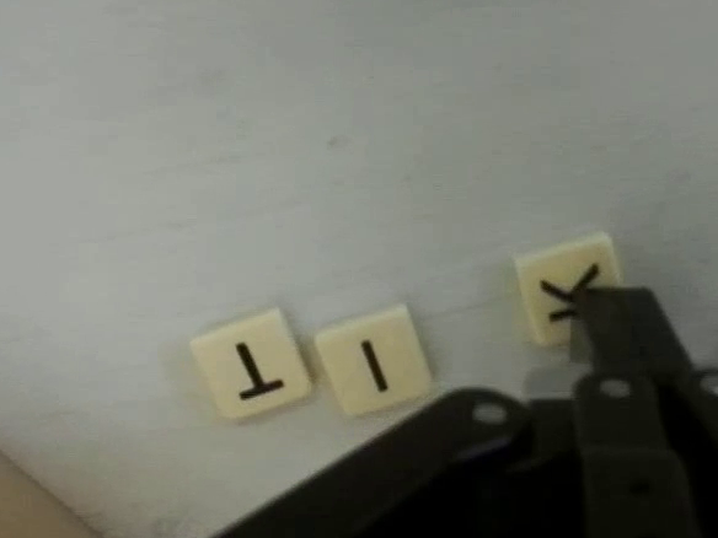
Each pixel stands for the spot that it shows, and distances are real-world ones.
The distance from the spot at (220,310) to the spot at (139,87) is 44 mm.
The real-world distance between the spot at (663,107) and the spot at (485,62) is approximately 33 mm.
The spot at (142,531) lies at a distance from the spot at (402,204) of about 89 mm.
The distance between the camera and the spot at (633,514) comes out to 91 mm.
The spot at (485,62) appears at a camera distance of 157 mm.
